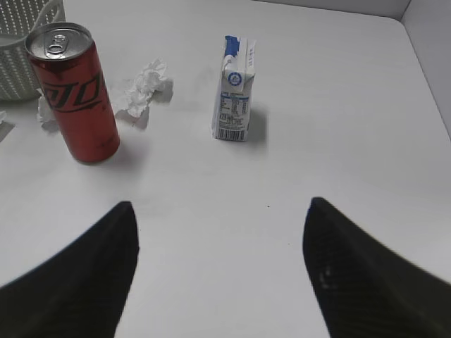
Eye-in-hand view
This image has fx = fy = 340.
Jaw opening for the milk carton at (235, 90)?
I'd estimate 34 mm.

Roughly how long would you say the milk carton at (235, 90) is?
My estimate is 117 mm.

